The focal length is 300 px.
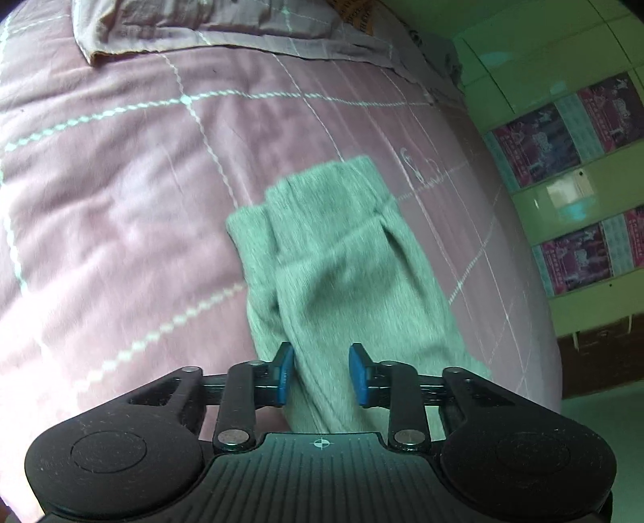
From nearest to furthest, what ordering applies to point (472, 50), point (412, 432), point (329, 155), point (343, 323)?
point (412, 432), point (343, 323), point (329, 155), point (472, 50)

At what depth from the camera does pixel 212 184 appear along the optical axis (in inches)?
7.56

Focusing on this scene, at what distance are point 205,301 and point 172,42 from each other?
24.8 cm

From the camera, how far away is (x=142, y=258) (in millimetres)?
150

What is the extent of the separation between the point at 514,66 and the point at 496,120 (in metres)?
0.389

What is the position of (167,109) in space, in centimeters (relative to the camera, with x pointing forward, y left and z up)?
(17.9, 11.8, 12.7)

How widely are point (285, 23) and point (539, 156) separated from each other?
5.679 feet

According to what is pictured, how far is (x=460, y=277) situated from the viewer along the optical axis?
1.284ft

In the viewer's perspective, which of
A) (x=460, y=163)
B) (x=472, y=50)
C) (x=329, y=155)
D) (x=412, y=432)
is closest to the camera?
(x=412, y=432)

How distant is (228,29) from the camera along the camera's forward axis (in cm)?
23.0

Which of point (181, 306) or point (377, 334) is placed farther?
point (377, 334)

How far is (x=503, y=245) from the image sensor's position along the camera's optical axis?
63.5 cm

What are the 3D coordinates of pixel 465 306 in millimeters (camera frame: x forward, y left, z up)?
(382, -198, -41)

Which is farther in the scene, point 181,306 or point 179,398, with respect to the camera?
point 181,306

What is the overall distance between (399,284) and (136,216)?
18.4cm

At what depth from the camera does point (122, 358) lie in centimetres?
12.6

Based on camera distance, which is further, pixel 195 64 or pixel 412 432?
pixel 195 64

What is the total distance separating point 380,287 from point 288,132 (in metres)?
0.163

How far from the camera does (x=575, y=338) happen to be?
1767mm

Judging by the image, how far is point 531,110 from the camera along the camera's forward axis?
3.970 ft

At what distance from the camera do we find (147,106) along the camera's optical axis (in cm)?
16.7

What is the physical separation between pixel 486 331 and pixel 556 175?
1.587m

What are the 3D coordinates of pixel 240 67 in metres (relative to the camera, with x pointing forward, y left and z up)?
(0.235, 0.081, 0.207)
